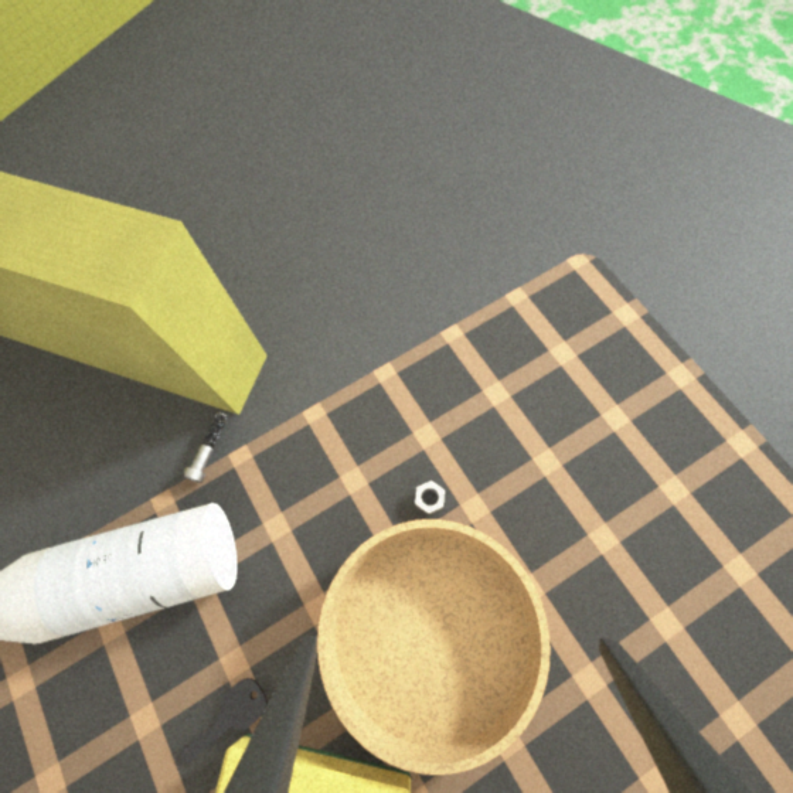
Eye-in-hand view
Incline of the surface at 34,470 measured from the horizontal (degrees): 0
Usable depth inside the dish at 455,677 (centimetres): 2.8
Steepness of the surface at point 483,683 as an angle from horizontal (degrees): 0
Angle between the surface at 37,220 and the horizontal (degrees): 0
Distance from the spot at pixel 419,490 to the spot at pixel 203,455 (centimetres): 13.2
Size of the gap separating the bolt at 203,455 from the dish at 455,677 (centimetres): 10.4
